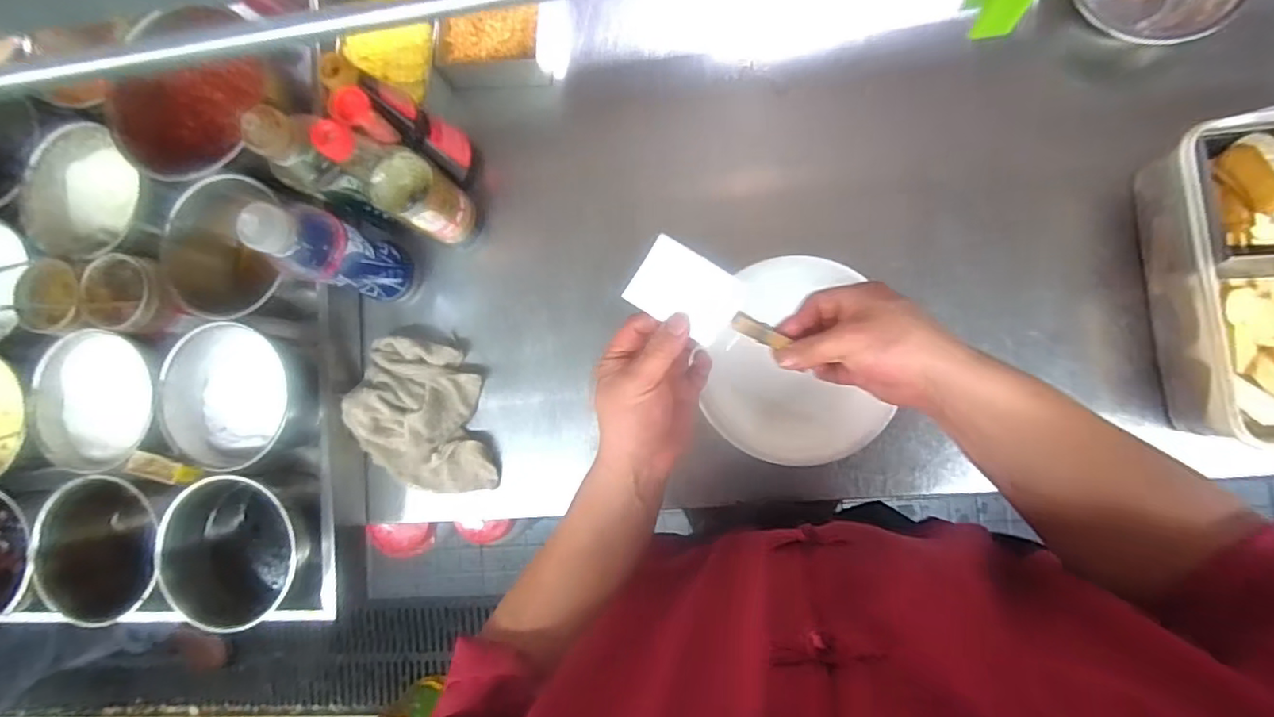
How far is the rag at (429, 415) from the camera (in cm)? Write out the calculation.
Endpoints: (340, 403), (479, 403)
True size ≈ 15.9 cm
Apparent size = 479 - 340 = 139 px
Focal length ≈ 590 px
Distance = focal length * true size / apparent size = 590 * 15.9 / 139 = 67.5 cm
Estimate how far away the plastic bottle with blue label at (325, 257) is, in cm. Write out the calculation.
Endpoints: (241, 208), (409, 292)
True size ≈ 19.6 cm
Apparent size = sqrt((409 - 241)^2 + (292 - 208)^2) = 188 px
Distance = focal length * true size / apparent size = 590 * 19.6 / 188 = 61.5 cm
